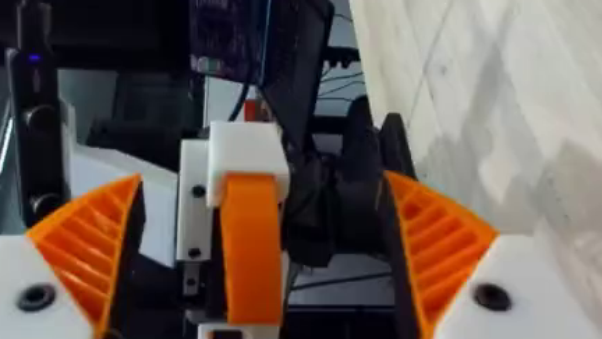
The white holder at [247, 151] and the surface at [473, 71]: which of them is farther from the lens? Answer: surface at [473, 71]
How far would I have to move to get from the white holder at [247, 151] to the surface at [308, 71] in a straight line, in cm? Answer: 81.4
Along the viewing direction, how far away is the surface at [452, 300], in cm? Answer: 11.7
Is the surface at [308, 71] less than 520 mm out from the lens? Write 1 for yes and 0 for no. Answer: 0
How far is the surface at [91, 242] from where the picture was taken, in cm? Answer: 13.6
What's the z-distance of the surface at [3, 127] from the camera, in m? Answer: 3.067
